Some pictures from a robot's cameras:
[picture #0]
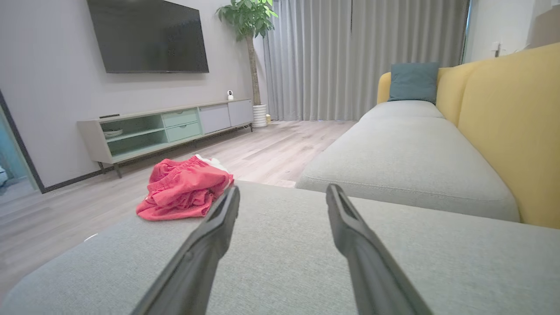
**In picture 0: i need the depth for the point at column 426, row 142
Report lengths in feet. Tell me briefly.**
The camera is 2.6 ft from the point at column 426, row 142.

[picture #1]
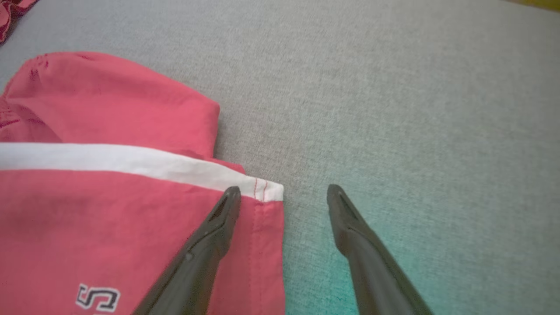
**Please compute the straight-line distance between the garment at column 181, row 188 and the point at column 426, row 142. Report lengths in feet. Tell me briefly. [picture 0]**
My estimate is 2.7 ft.

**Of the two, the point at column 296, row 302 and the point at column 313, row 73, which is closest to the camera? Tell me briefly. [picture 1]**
The point at column 296, row 302 sits closer.

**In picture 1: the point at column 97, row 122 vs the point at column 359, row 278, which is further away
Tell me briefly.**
My answer is the point at column 97, row 122.

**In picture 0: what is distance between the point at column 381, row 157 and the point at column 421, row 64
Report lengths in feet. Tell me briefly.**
My estimate is 7.5 ft.

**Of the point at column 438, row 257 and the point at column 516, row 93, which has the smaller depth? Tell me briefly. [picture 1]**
Pretty sure it's the point at column 438, row 257.

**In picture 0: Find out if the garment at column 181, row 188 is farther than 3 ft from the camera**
Nope.

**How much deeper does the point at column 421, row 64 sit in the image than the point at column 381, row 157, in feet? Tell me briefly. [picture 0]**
That's about 5.2 ft.

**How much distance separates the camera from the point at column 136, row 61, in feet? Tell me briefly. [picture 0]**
The point at column 136, row 61 sits about 6.8 ft away.

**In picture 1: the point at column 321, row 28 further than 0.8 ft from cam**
Nope.

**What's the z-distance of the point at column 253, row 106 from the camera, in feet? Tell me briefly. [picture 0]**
It's about 11.2 ft away.

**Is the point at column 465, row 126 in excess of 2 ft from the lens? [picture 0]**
Yep.

